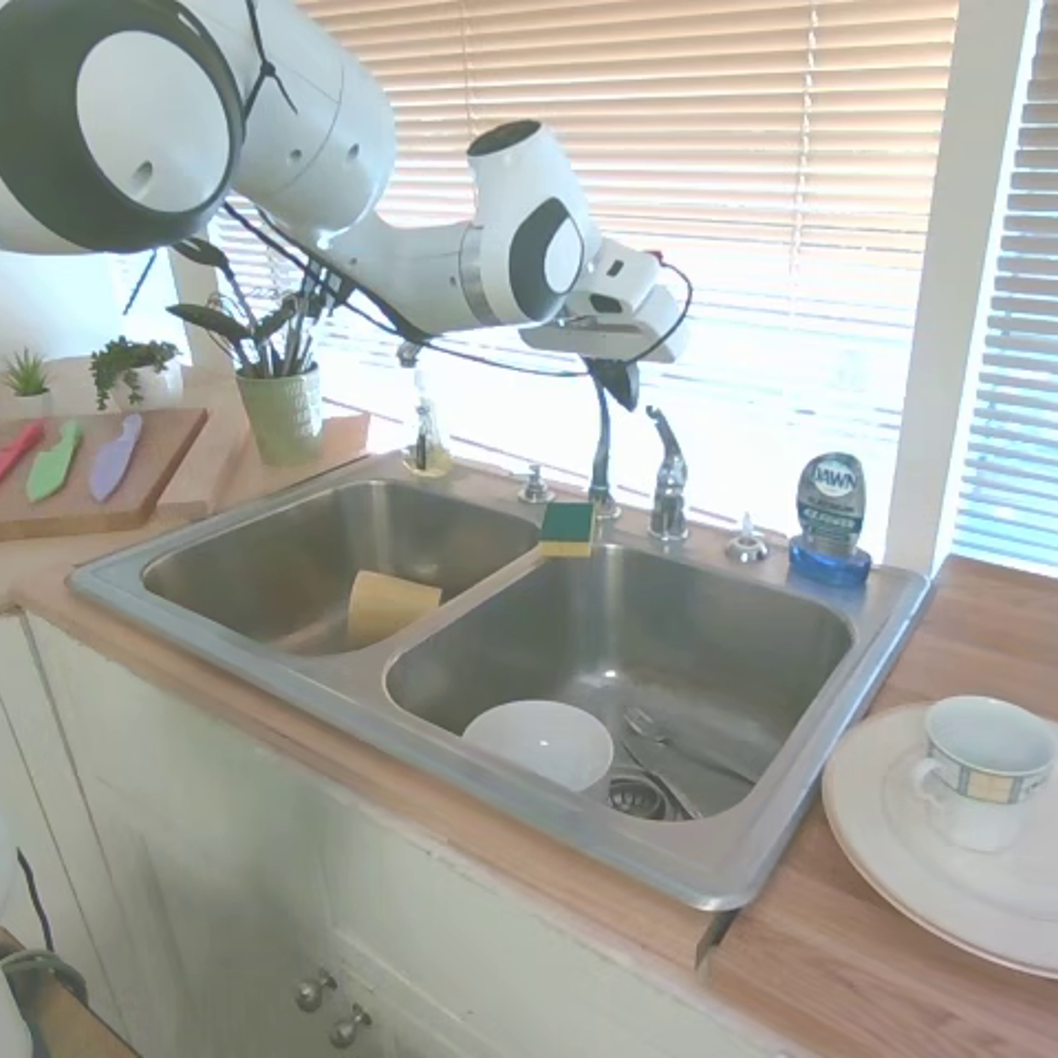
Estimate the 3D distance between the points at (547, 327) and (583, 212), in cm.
15.5
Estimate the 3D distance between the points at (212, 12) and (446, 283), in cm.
30.7
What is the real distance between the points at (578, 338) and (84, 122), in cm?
59.4
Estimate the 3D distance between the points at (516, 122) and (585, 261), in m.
0.130
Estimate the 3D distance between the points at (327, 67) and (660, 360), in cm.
44.1
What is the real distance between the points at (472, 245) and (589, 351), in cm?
22.7
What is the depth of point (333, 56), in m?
0.491
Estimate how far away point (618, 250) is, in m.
0.821
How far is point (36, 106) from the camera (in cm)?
32.8
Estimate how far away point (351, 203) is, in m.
0.541
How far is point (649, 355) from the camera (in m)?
0.857
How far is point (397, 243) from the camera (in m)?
0.736
